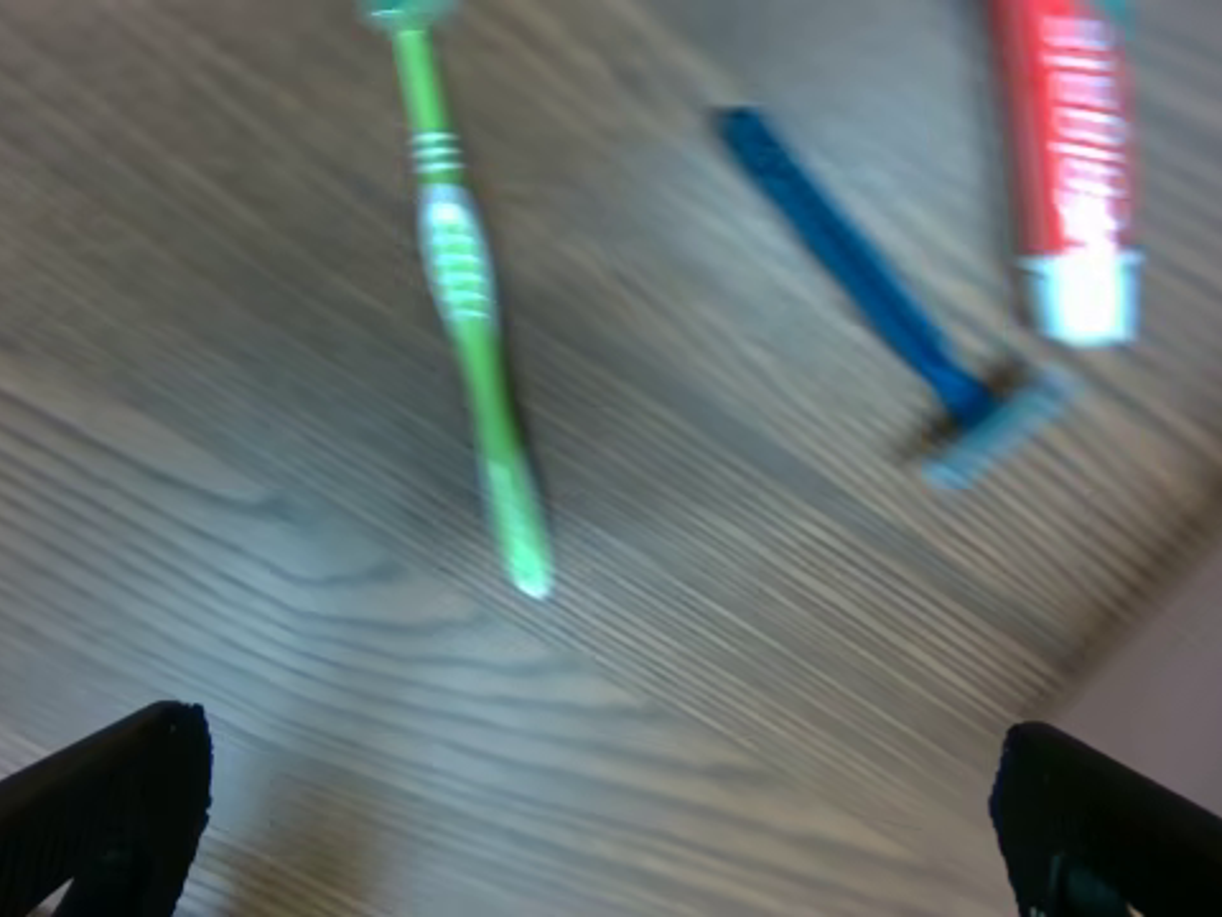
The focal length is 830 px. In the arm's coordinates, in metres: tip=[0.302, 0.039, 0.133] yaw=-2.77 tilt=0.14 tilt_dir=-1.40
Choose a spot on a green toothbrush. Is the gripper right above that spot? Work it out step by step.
Green toothbrush: pixel (451, 227)
Going straight down, the gripper lands at: (581, 420)
Gap right in the image ≈ -0.033 m
Gap up in the image ≈ 0.053 m
Image right, in the arm's axes = (cos(yaw), sin(yaw)) = (cos(-2.77), sin(-2.77)) = (-0.932, -0.363)
Image up, in the arm's axes = (-sin(yaw), cos(yaw)) = (0.363, -0.932)
Move = gap right × image right + gap up × image up = -0.033 × (-0.932, -0.363) + 0.053 × (0.363, -0.932) = (0.050, -0.037) m
New position = tip + move = (0.302, 0.039) + (0.050, -0.037) = (0.352, 0.002) m
Distance to move = √(0.050² + (-0.037)²) = 0.062 m
Lined up (within 0.02 m)? 0.062 ≥ 0.02, so no
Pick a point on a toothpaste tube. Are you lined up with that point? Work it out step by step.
Toothpaste tube: pixel (1062, 49)
Going straight down, the gripper lands at: (581, 420)
Gap right in the image ≈ 0.109 m
Gap up in the image ≈ 0.094 m
Image right, in the arm's axes = (cos(yaw), sin(yaw)) = (cos(-2.77), sin(-2.77)) = (-0.932, -0.363)
Image up, in the arm's axes = (-sin(yaw), cos(yaw)) = (0.363, -0.932)
Move = gap right × image right + gap up × image up = 0.109 × (-0.932, -0.363) + 0.094 × (0.363, -0.932) = (-0.067, -0.127) m
New position = tip + move = (0.302, 0.039) + (-0.067, -0.127) = (0.235, -0.088) m
Distance to move = √((-0.067)² + (-0.127)²) = 0.144 m
Lined up (within 0.02 m)? 0.144 ≥ 0.02, so no
